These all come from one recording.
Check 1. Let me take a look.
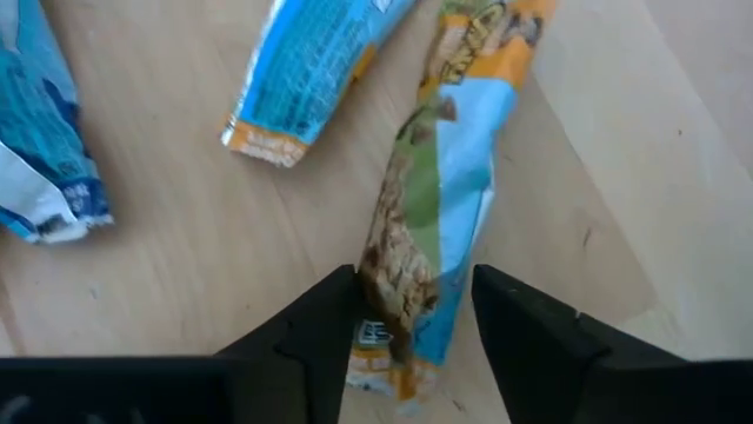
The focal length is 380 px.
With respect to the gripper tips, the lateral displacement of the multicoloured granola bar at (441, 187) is four millimetres right.
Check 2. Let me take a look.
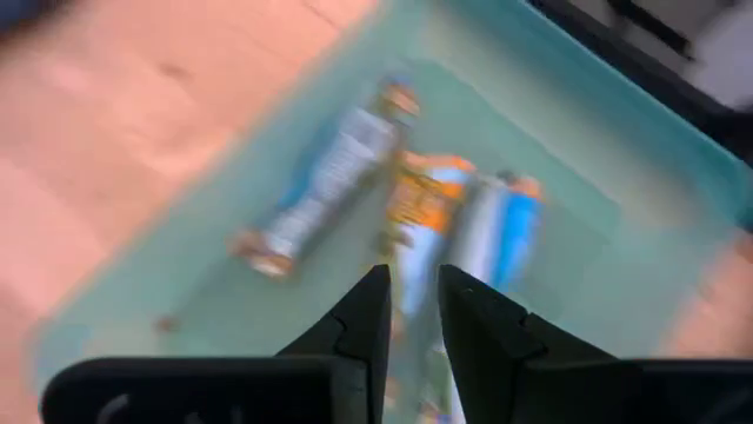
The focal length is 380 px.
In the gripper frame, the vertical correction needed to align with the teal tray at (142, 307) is sixty-two millimetres down.
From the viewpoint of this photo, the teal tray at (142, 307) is two hundred two millimetres away.
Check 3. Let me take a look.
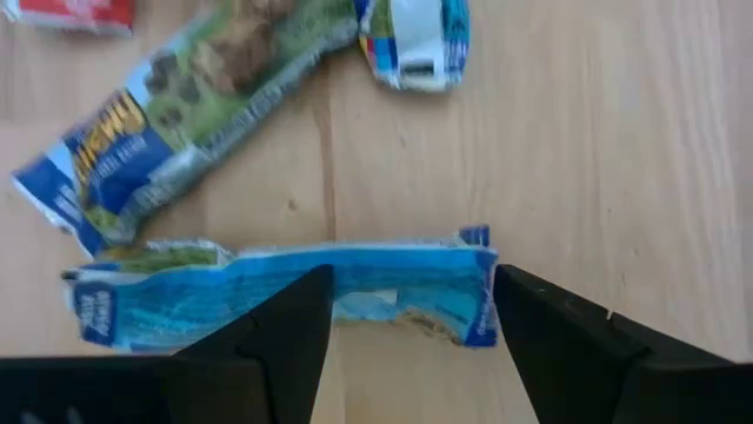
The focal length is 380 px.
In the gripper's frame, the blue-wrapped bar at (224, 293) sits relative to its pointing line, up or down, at five millimetres down.
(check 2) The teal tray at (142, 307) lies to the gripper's left.
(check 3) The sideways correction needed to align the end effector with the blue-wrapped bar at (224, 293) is fifty-five millimetres left.
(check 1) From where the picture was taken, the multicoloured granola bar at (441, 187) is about ninety-one millimetres away.
